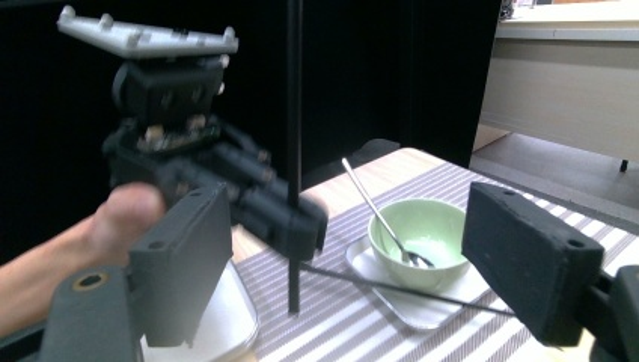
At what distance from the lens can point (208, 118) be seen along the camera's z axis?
20.7cm

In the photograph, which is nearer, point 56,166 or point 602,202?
point 56,166

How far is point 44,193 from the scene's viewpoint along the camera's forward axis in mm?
954

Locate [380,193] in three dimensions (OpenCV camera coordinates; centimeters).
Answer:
(10.5, 2.3, 55.7)

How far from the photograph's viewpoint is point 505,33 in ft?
4.678

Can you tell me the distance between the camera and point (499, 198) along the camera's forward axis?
0.075m

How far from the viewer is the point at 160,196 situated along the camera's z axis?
0.174m

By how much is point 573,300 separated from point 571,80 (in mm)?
1628

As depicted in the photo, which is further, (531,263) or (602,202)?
(602,202)

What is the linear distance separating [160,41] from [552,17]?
1.766m

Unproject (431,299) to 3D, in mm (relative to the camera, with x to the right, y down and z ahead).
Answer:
(119, 125, 343)

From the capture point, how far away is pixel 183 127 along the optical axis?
195 millimetres

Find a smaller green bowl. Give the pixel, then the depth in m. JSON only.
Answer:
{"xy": [418, 234], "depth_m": 0.420}

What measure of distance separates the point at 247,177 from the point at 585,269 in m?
0.158

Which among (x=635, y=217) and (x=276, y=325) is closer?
(x=276, y=325)

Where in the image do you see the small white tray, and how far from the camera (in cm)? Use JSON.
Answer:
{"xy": [421, 312], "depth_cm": 35.0}

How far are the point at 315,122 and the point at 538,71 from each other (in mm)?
977

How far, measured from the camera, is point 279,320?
1.208ft

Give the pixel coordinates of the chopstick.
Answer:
[293,151]

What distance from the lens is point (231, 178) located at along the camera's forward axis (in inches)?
7.70

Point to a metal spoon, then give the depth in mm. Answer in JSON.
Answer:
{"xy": [377, 211], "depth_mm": 406}

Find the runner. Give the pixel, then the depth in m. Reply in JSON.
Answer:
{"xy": [354, 325], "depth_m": 0.350}
